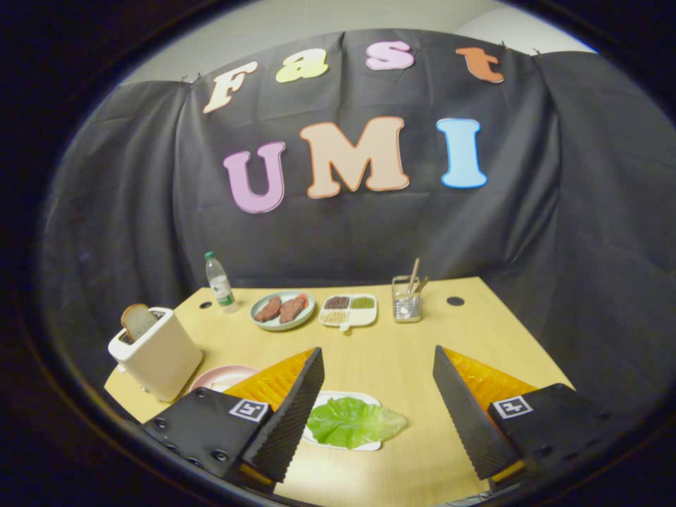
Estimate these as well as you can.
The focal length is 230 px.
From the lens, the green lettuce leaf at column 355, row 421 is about 26 centimeters away.
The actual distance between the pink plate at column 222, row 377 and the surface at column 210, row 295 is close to 58 centimeters.
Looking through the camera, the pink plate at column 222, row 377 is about 39 centimeters away.
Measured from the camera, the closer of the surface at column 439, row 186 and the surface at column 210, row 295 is the surface at column 439, row 186.
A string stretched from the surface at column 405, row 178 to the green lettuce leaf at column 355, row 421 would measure 78 centimeters.
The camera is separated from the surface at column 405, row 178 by 73 centimeters.
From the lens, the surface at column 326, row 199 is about 81 centimeters away.
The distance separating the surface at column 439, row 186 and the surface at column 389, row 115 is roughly 35 centimeters.
